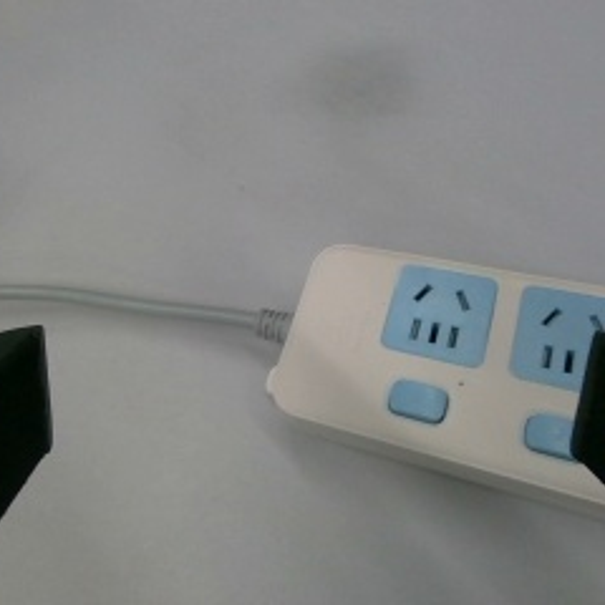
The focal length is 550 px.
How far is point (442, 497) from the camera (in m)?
0.189
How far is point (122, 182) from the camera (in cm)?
29.7
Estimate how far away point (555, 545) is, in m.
0.175
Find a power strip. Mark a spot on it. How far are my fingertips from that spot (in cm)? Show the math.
Where the fingertips would meet: at (297, 334), depth ≈ 11.2 cm
Power strip: at (429, 369), depth ≈ 18.2 cm
Ahead = object depth - fingertip depth = 18.2 - 11.2 = 7.0 cm
Right of the fingertips ≈ 5.0 cm
Down from the fingertips ≈ 1.6 cm
Total distance = √(ahead² + right² + down²) = √(7.0² + 5.0² + 1.6²) = 8.7 cm
